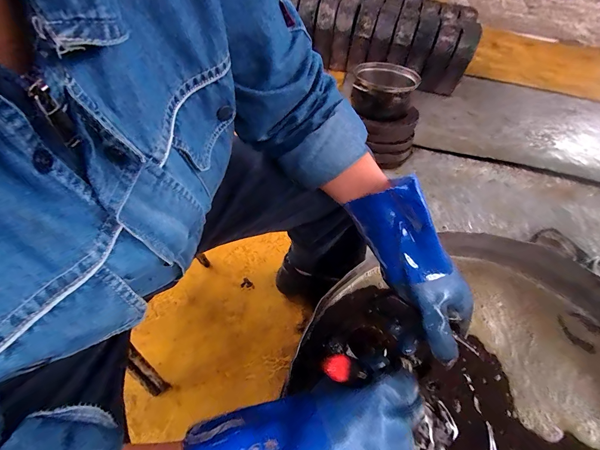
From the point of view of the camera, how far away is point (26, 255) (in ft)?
0.50

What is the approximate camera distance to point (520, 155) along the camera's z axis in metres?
1.09

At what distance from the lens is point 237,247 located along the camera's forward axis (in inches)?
32.92

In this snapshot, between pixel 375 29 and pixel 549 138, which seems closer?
pixel 549 138

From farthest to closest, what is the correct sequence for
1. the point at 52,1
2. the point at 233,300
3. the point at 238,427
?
1. the point at 233,300
2. the point at 238,427
3. the point at 52,1

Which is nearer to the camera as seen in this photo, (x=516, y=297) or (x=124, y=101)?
(x=124, y=101)

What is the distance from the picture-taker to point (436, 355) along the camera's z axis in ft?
1.00

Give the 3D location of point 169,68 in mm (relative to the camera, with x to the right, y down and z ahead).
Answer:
(-97, -115, 216)

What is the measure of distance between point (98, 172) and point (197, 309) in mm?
616

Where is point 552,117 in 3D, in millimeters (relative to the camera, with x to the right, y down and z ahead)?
(1087, -462, 1265)

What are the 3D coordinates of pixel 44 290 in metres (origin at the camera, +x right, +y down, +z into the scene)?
(-0.139, 0.036, 0.160)

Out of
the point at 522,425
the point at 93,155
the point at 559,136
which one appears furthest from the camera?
the point at 559,136

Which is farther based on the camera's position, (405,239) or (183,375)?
(183,375)

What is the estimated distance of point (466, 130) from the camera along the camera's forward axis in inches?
46.97

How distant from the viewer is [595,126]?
3.777 ft

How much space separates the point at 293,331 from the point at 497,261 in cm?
45.0

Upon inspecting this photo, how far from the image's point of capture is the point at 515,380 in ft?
1.28

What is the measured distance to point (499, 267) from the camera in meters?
0.48

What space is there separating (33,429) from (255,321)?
0.55 metres

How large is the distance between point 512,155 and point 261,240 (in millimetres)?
990

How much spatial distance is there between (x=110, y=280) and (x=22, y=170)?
7.5cm

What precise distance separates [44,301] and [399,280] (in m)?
0.29

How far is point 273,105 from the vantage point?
0.970 feet
